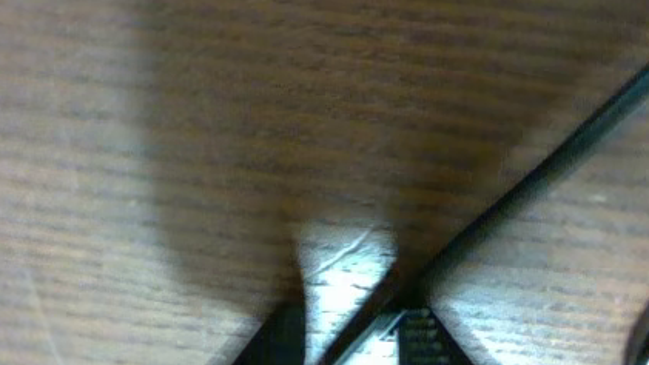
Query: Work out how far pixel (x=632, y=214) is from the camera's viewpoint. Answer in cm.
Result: 8.3
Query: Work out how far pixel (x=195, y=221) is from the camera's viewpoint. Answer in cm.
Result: 8.9
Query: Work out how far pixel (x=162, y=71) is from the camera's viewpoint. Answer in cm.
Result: 7.8
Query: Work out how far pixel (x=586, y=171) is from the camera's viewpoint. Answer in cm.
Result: 8.0
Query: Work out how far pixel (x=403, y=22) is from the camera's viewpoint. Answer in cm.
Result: 7.2
